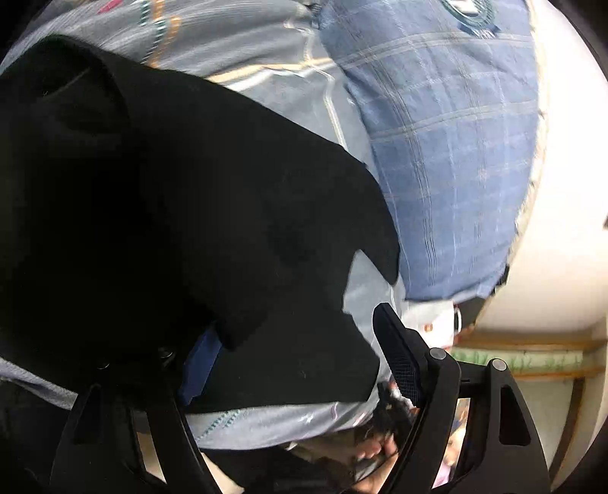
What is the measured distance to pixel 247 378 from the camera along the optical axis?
0.145m

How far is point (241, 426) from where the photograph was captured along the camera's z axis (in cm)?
14.9

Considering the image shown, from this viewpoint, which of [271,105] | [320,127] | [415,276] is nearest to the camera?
[271,105]

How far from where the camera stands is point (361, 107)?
339 mm

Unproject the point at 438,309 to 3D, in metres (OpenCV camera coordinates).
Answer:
(0.507, 0.225, 0.740)

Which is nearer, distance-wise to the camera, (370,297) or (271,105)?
(271,105)

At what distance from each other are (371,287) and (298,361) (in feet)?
0.661

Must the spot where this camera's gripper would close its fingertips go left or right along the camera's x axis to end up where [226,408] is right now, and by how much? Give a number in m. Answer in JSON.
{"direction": "left", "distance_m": 0.052}

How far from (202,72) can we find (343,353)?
1.078 ft

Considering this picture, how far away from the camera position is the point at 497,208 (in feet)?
1.469

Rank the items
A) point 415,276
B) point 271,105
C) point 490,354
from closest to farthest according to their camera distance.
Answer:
point 271,105 < point 415,276 < point 490,354

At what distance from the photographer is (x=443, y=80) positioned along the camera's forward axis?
25.8 cm

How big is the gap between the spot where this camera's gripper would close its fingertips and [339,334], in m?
0.164

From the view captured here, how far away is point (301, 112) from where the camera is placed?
0.186 meters

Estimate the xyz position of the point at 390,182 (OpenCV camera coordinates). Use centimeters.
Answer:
(18.7, -14.0, 45.6)

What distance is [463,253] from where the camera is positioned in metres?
0.587

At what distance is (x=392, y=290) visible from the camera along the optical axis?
1.705 ft

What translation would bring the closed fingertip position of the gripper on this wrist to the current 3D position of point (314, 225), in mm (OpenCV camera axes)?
(12, -55, 72)

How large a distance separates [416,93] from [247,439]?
0.511 metres

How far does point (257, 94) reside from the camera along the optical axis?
14.0 cm

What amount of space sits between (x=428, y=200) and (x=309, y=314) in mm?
415

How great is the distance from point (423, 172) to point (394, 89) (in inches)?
7.34

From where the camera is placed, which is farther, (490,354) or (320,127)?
(490,354)

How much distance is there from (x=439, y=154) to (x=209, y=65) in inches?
16.89

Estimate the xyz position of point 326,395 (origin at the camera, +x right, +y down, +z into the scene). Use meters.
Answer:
(0.035, 0.198, 0.271)

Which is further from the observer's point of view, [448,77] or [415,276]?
[415,276]

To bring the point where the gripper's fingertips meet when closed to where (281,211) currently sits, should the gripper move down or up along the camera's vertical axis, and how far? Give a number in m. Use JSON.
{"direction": "up", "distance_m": 0.061}
